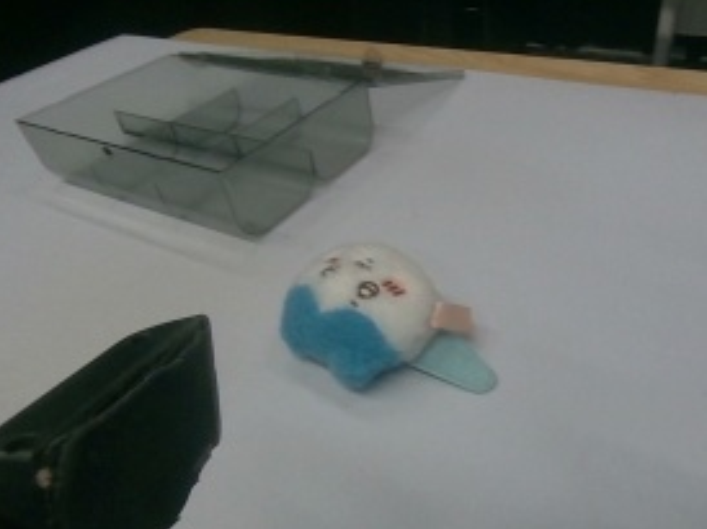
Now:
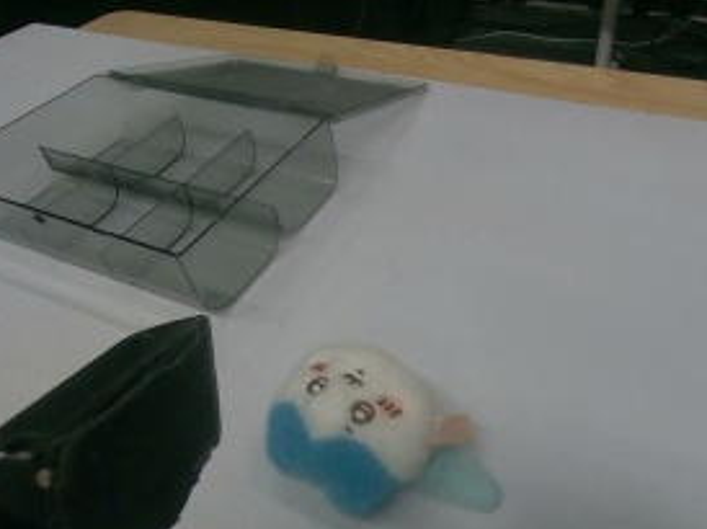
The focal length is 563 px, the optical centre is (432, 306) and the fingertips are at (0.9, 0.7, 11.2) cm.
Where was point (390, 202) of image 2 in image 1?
[419, 160]
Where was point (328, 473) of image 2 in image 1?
[332, 341]
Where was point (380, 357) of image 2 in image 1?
[389, 252]
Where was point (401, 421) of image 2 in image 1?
[403, 299]
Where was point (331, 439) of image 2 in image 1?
[337, 311]
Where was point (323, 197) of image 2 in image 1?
[358, 154]
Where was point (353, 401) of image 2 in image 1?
[361, 281]
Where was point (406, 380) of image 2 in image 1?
[411, 268]
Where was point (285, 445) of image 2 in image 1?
[295, 318]
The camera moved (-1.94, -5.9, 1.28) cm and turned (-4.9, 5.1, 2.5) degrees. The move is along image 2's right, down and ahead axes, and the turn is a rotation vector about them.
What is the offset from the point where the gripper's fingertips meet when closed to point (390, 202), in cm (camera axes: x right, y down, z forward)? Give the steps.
In image 1: (419, 160)
Lens distortion: small
With the camera's turn undone = (419, 160) rotated by (4.9, -5.1, -2.5) degrees = (360, 108)
Disparity in y = 108 - 202 = -94 px
Pixels from centre = 108 - 306 = -198 px
Depth = (focal length * move down - pixels from centre * move ahead) / disparity = (563 * (-5.9) - (-198) * 1.28) / (-94) = (-3321.7 - (-253.44)) / (-94) = -3068.26 / (-94) = 32.6 cm
Right of the camera = (x - centre x) * depth / focal length = (390 - 432) * 32.6 / 563 = -2.4 cm
Down from the camera = (y - centre y) * depth / focal length = (202 - 306) * 32.6 / 563 = -6.0 cm
From the fingertips = (right, down, depth) - fingertips = (-2.4, -6.0, 32.6) - (0.9, 0.7, 11.2) = (-3.3, -6.7, 21.4) cm
Would closing now pinch that exact spot? no
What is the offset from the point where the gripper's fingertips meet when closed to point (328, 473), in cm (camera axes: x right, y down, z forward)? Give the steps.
In image 1: (332, 341)
Lens distortion: small
With the camera's turn undone = (332, 341) rotated by (4.9, -5.1, -2.5) degrees = (280, 299)
Disparity in y = 299 - 473 = -174 px
Pixels from centre = 299 - 306 = -7 px
Depth = (focal length * move down - pixels from centre * move ahead) / disparity = (563 * (-5.9) - (-7) * 1.28) / (-174) = (-3321.7 - (-8.96)) / (-174) = -3312.74 / (-174) = 19.0 cm
Right of the camera = (x - centre x) * depth / focal length = (328 - 432) * 19.0 / 563 = -3.5 cm
Down from the camera = (y - centre y) * depth / focal length = (473 - 306) * 19.0 / 563 = 5.6 cm
From the fingertips = (right, down, depth) - fingertips = (-3.5, 5.6, 19.0) - (0.9, 0.7, 11.2) = (-4.4, 4.9, 7.8) cm
Would closing now pinch that exact spot? no
